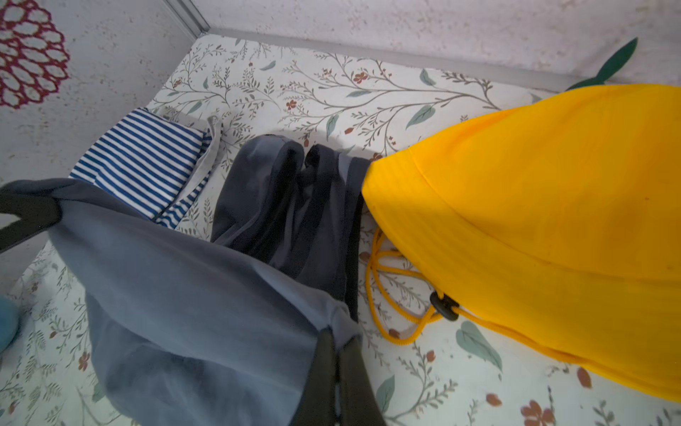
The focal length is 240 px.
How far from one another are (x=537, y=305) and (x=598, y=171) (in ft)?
0.305

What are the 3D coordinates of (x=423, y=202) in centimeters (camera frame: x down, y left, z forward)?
(-0.3, -7.1, 19.8)

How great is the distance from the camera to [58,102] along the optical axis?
15.17 inches

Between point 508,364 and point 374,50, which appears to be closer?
point 508,364

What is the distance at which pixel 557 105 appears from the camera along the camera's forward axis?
0.175 metres

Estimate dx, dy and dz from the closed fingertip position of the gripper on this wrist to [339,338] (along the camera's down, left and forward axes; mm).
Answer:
(-6, -2, -9)

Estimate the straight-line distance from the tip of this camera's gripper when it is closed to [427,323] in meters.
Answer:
0.116

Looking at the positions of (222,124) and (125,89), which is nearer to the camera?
(222,124)

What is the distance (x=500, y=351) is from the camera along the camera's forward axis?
0.164m

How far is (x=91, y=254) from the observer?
0.152m

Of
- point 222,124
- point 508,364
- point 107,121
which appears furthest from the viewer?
point 107,121

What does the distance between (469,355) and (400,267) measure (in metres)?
0.073

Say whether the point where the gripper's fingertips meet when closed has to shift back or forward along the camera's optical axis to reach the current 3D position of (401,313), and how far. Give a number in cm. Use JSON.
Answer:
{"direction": "forward", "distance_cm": 9.5}

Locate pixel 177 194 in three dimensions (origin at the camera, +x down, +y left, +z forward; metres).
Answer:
(-0.016, 0.207, 0.307)

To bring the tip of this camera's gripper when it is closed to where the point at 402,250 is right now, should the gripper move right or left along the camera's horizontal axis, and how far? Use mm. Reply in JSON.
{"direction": "right", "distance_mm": 51}

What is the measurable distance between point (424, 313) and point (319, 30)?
0.367 m

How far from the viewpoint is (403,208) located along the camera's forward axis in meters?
0.201

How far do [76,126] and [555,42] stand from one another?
680mm

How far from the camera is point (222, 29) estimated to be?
44.7 centimetres

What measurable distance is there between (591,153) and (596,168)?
10mm

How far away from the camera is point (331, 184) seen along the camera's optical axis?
0.762 feet

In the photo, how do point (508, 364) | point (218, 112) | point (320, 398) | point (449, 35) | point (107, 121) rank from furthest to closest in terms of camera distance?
point (107, 121) > point (218, 112) > point (449, 35) > point (508, 364) > point (320, 398)

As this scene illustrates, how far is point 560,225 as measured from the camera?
161mm

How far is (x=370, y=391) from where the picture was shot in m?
0.064

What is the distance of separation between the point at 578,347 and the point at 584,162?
0.113 meters

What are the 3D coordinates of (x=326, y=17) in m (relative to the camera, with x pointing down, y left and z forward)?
(-0.240, 0.016, 0.322)
